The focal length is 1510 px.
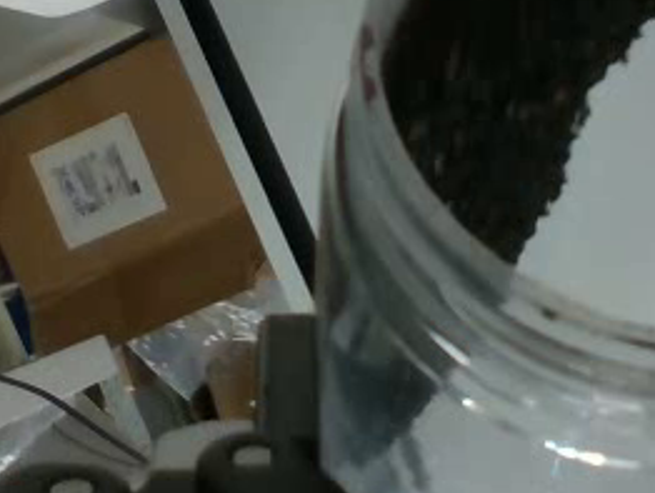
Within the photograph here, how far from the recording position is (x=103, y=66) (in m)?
1.362

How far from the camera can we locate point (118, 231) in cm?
137.6

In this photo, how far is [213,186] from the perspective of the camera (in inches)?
52.90

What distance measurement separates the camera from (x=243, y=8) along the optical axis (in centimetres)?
121.4

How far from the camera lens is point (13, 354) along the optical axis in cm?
117.0

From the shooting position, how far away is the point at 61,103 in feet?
4.519

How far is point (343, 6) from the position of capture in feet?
3.847

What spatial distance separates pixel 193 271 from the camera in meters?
1.355

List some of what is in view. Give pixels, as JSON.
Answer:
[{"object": "grains", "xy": [513, 76]}, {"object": "jar", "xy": [651, 254]}]
